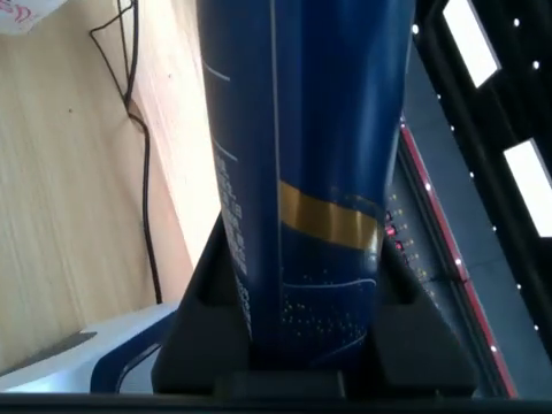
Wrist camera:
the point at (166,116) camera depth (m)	0.46
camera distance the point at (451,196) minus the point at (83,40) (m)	1.76
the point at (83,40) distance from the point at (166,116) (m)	0.13
